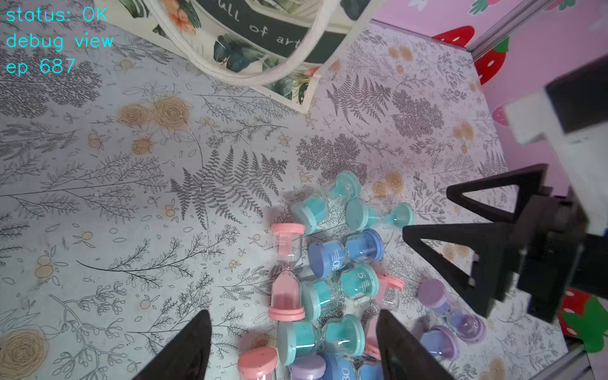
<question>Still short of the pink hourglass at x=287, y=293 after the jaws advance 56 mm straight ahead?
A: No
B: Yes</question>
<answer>B: Yes</answer>
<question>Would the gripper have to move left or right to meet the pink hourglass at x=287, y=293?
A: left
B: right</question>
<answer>A: left</answer>
